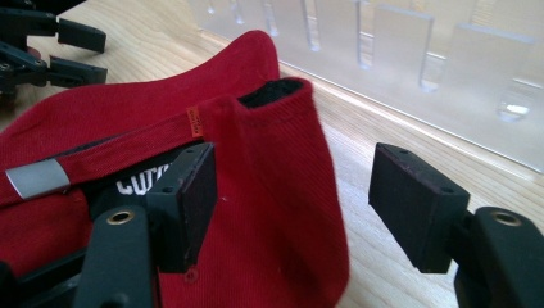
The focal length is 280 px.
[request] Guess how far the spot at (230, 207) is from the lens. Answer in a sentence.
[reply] The distance between the camera and the spot at (230, 207) comes out to 6.2 inches.
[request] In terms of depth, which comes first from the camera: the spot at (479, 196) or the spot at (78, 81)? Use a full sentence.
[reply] In this photo, of the spot at (479, 196) and the spot at (78, 81), the one closer to the camera is the spot at (479, 196).
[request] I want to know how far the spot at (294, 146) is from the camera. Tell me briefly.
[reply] The scene depth at the spot at (294, 146) is 3.2 inches.
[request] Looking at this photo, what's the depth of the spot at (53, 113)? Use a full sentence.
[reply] The spot at (53, 113) lies at roughly 7.4 inches from the camera.
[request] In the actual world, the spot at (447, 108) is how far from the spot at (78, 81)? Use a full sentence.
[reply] The estimated distance from the spot at (78, 81) to the spot at (447, 108) is 10.7 inches.
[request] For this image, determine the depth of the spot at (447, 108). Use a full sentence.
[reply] From the viewpoint of this photo, the spot at (447, 108) is 6.1 inches away.
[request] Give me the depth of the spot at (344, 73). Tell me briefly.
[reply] The depth of the spot at (344, 73) is 7.5 inches.
